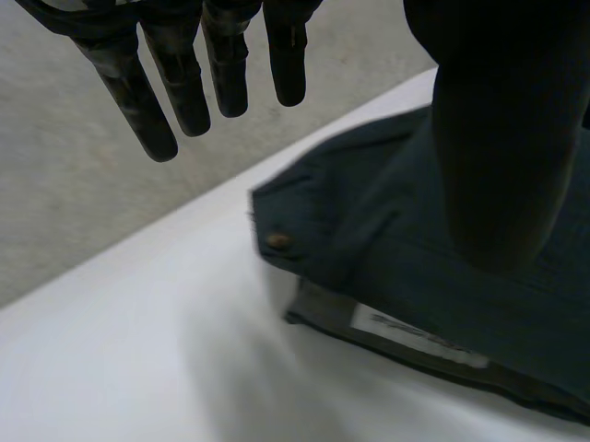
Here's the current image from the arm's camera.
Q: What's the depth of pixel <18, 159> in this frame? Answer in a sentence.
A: Pixel <18, 159> appears at a camera distance of 53.3 cm.
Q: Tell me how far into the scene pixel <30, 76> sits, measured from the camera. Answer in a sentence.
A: The camera sees pixel <30, 76> at a depth of 52.1 cm.
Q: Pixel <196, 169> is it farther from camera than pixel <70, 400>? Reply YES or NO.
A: YES.
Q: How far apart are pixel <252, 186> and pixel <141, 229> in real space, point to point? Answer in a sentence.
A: distance from pixel <252, 186> to pixel <141, 229> is roughly 21.6 cm
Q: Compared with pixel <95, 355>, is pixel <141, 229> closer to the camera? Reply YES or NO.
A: NO.
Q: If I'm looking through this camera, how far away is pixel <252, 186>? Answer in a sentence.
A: Measured from the camera, pixel <252, 186> is 59.9 cm away.
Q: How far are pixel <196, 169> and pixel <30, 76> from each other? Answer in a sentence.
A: The direct distance between pixel <196, 169> and pixel <30, 76> works out to 27.4 cm.
